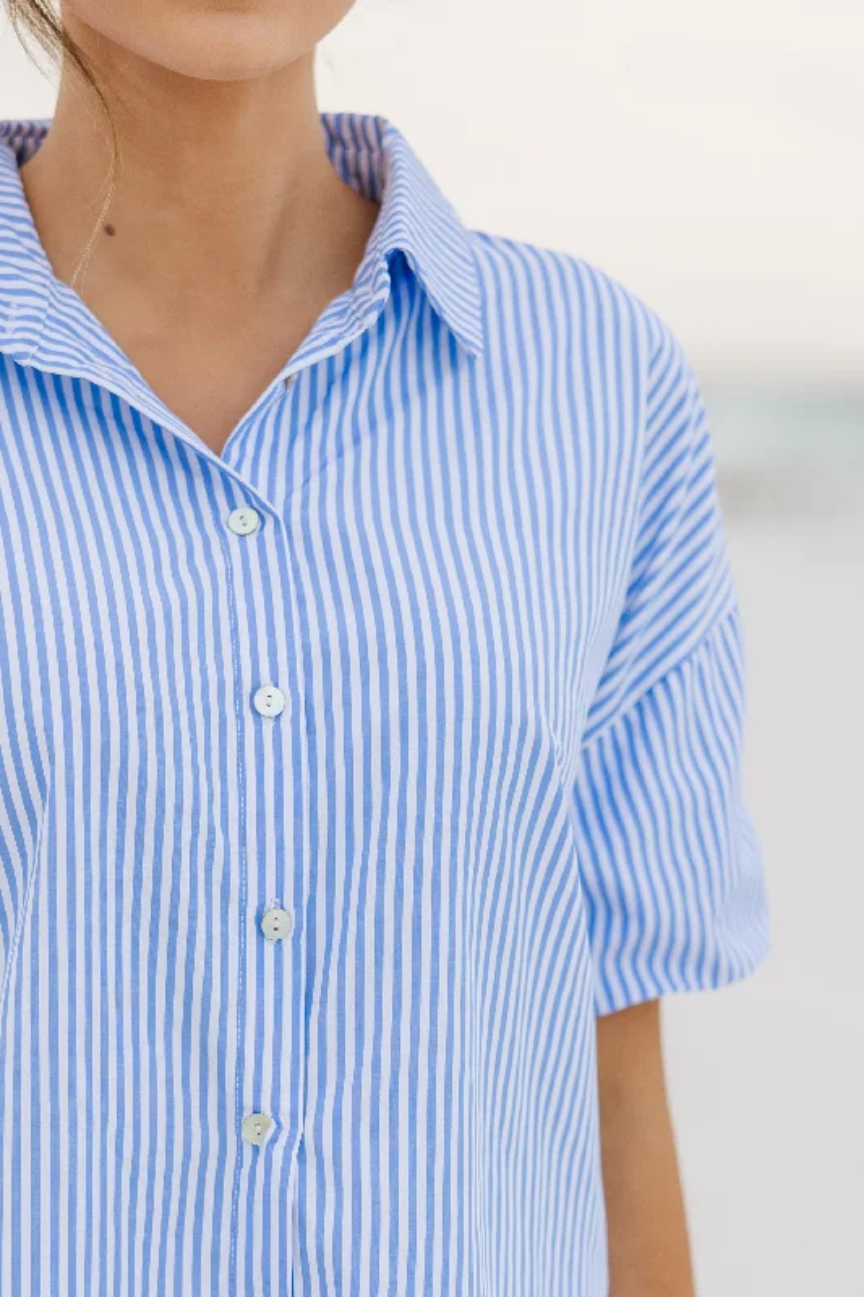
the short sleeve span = 247 millimeters
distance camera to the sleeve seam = 930 millimeters
